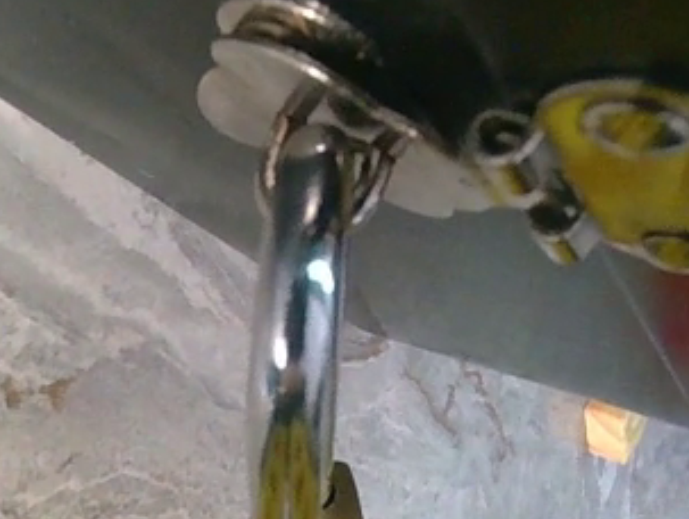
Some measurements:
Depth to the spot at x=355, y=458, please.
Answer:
about 7.3 in
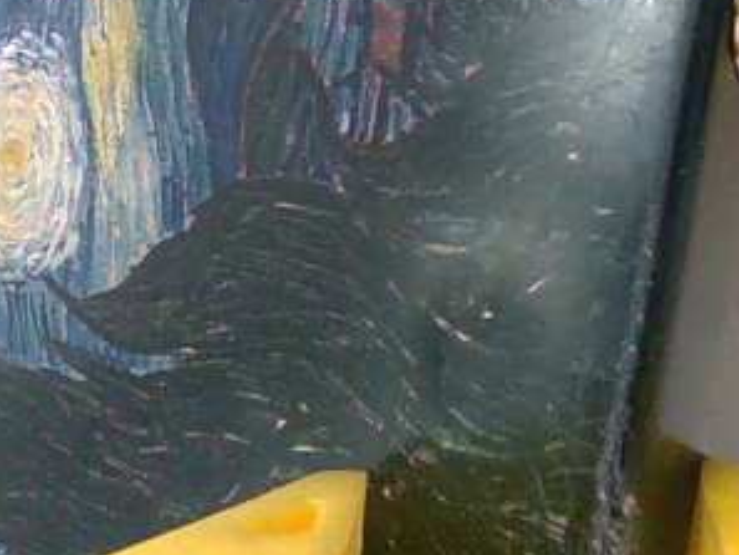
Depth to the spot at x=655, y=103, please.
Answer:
about 2.7 in
